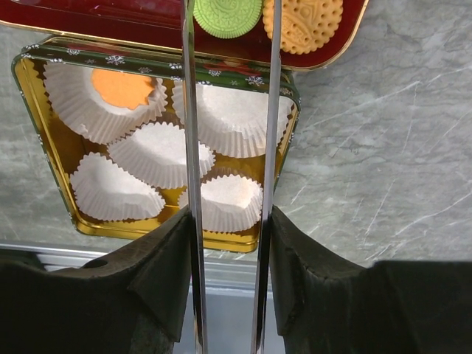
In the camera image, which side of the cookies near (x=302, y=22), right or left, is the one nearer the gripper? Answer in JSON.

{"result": "left"}

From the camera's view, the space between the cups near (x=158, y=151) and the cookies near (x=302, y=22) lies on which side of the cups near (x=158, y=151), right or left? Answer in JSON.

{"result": "right"}

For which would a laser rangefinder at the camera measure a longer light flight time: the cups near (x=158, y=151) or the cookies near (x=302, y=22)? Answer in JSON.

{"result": "the cups"}

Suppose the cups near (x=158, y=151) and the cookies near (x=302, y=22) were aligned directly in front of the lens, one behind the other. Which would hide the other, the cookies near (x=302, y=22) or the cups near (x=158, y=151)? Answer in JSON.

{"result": "the cookies"}

